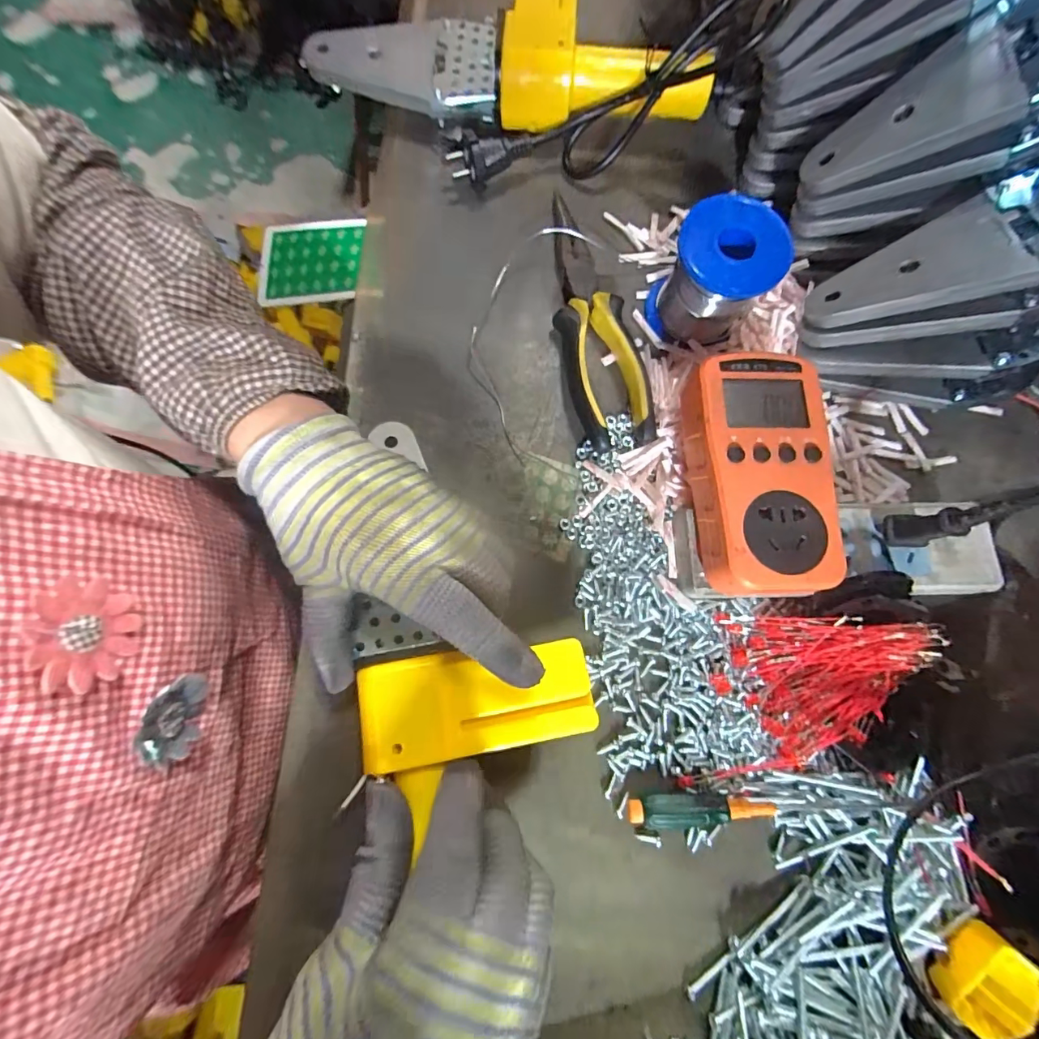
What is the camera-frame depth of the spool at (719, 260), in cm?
27.5
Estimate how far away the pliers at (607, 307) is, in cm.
28.9
